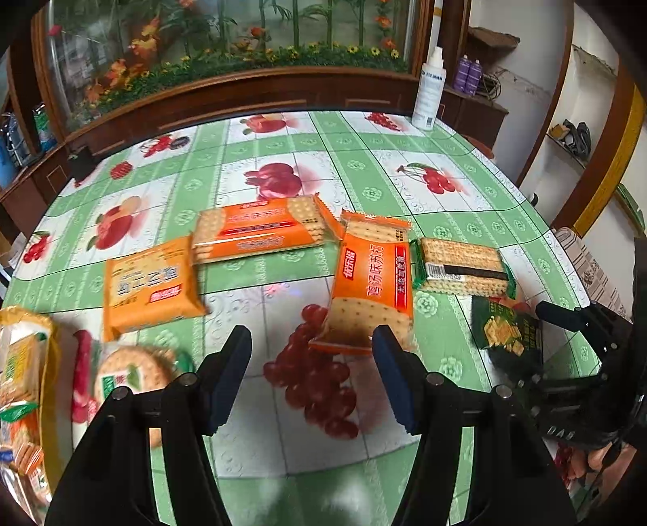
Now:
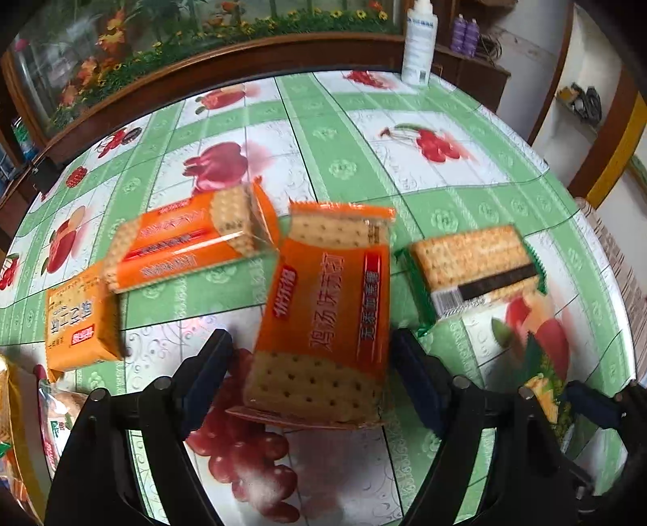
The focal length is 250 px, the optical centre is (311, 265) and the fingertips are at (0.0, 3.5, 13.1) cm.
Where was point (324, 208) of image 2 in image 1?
[367, 217]
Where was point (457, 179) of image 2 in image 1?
[452, 206]
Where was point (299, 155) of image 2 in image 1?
[339, 180]
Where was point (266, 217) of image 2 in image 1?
[328, 219]
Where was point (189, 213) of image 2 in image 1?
[271, 210]
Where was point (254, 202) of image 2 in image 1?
[320, 208]
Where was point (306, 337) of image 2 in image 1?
[365, 289]
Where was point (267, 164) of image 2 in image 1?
[317, 185]
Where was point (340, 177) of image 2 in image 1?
[371, 199]
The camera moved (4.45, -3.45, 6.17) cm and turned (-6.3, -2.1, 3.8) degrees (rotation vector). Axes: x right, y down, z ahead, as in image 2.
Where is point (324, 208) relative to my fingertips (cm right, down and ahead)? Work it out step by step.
Same point in image 1: (367, 217)
Lens distortion: small
With the camera's turn undone = (367, 217) rotated by (6.3, 2.1, -3.8) degrees = (374, 183)
Disparity in x = 374 - 324 = 50 px
Pixels from centre = 374 - 311 = 63 px
Depth = (focal length * move right - pixels from centre * move ahead) / disparity = (250 * 4.45 - 63 * 6.17) / 50 = (1112.5 - 388.71) / 50 = 723.79 / 50 = 14.5 cm
Right of the camera = (x - centre x) * depth / focal length = (324 - 311) * 14.5 / 250 = 0.8 cm
Down from the camera = (y - centre y) * depth / focal length = (208 - 265) * 14.5 / 250 = -3.3 cm
From the fingertips = (right, down, depth) - fingertips = (0.8, -3.3, 14.5) - (0.0, 3.5, 13.1) = (0.8, -6.8, 1.4) cm
Would the fingertips close on that exact spot? no
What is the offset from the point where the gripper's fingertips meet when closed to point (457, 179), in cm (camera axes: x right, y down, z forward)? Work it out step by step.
Same point in image 1: (452, 206)
Lens distortion: too large to triangulate
Depth: about 17.6 cm
Right of the camera: about 12.3 cm
Down from the camera: about -7.2 cm
From the fingertips = (right, down, depth) - fingertips = (12.3, -7.2, 17.6) - (0.0, 3.5, 13.1) = (12.3, -10.7, 4.5) cm
Would the fingertips close on that exact spot? no
